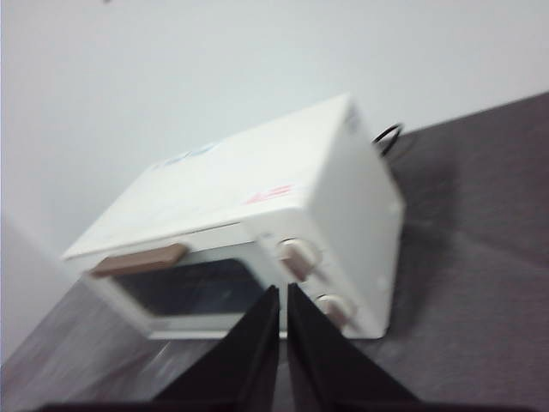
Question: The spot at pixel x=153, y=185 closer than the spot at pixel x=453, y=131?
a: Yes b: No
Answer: a

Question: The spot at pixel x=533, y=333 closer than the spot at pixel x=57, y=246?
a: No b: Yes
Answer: b

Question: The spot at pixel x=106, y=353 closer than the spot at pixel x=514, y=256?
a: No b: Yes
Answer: a

